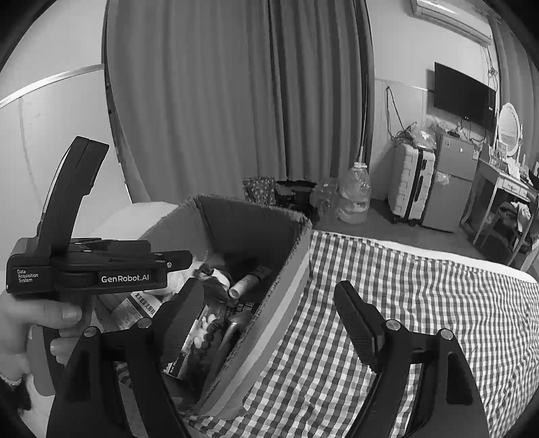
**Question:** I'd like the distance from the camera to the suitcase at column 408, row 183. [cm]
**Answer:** about 126.5 cm

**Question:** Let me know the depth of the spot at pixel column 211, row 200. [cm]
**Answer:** about 35.0 cm

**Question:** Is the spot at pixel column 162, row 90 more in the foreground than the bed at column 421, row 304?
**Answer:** no

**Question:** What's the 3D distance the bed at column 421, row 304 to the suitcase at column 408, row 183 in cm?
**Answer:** about 131.9 cm

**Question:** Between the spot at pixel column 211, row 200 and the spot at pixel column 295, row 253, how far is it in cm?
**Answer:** about 19.3 cm

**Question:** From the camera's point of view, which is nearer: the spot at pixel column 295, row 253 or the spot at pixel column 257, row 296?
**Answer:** the spot at pixel column 295, row 253

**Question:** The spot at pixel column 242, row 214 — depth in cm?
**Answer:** about 33.3 cm

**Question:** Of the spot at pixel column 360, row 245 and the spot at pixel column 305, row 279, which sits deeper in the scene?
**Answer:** the spot at pixel column 360, row 245

